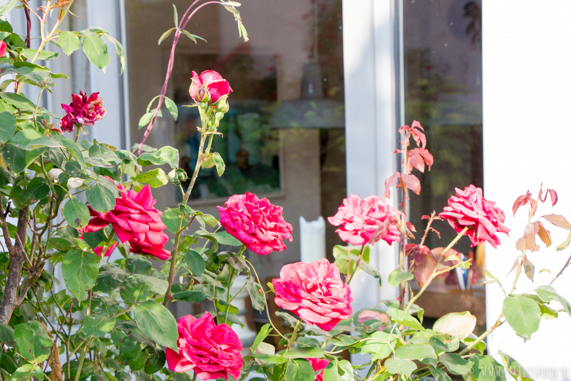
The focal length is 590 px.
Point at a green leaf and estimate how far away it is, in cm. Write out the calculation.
Pixel: (80, 271)
Opposite edges: (77, 299), (81, 251)
Apparent span = √((81 − 77)² + (299 − 251)²) = 48 px
Physical span ≈ 5.3 cm
Distance = focal length × physical span ÷ apparent span = 590 × 5.3 ÷ 48 = 65.1 cm
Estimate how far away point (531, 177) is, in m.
0.872
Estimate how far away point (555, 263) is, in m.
0.850
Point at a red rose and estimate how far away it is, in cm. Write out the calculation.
Pixel: (133, 220)
Opposite edges: (89, 207), (168, 237)
Apparent span = √((168 − 89)² + (237 − 207)²) = 85 px
Physical span ≈ 9.3 cm
Distance = focal length × physical span ÷ apparent span = 590 × 9.3 ÷ 85 = 64.6 cm
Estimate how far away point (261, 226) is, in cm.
67.7
